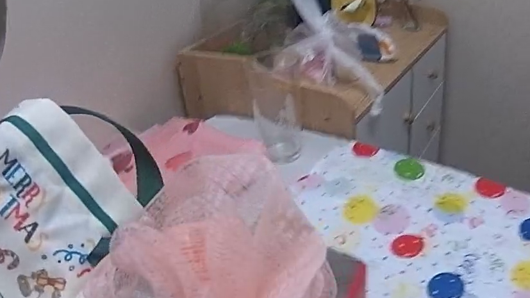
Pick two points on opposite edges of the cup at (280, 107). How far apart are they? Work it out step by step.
Physical size ~ 6.6 cm
Opposite edges: (252, 109), (297, 107)
Size in the image = sqrt((297 - 252)**2 + (109 - 107)**2) = 45 px
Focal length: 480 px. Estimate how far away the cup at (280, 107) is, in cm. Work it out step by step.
Distance = focal length * physical size / size in the image = 480 * 6.6 / 45 = 70.4 cm
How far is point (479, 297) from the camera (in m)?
0.444
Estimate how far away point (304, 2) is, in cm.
79.8
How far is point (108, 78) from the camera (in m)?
0.750
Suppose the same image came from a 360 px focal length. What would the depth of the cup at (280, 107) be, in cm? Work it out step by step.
Distance = focal length * physical size / size in the image = 360 * 6.6 / 45 = 52.8 cm
